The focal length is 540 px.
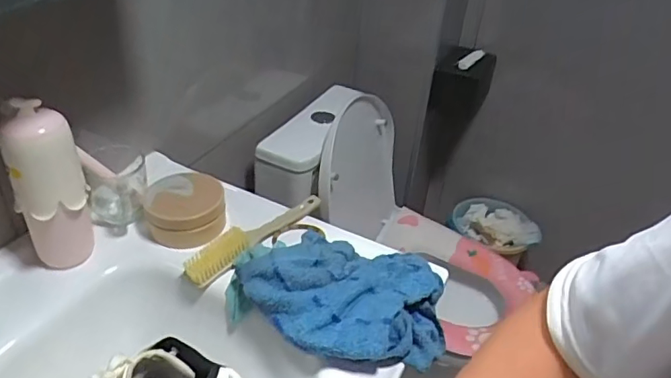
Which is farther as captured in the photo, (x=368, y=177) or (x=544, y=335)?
(x=368, y=177)

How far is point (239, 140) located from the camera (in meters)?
1.07

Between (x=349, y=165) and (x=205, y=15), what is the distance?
50.5 centimetres

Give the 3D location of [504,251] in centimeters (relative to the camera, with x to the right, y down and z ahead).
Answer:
(49.6, 18.4, 157.9)

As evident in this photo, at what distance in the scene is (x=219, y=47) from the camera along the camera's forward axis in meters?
1.22

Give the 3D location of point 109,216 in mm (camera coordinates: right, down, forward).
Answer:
(-310, 38, 740)

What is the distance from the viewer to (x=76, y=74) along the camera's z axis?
825 millimetres

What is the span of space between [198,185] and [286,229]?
0.13m

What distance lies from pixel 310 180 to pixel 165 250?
446mm

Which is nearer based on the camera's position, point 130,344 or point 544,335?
point 544,335

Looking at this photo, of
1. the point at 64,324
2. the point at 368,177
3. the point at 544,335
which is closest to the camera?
the point at 544,335

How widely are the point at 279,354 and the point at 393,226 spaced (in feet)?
2.71

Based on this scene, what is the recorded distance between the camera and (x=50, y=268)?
0.67 m

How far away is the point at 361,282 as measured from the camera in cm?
61.3

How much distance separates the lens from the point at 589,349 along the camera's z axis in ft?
1.05

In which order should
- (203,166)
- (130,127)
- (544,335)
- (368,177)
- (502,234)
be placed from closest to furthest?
(544,335) → (130,127) → (203,166) → (368,177) → (502,234)

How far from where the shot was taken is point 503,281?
131.1cm

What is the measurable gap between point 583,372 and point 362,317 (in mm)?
282

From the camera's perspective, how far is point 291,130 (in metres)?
1.16

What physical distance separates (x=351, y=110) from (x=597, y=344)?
2.957 ft

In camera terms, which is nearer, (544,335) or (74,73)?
(544,335)

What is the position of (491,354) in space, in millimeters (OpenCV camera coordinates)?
(103, 109, 357)

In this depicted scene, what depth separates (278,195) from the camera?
1157mm
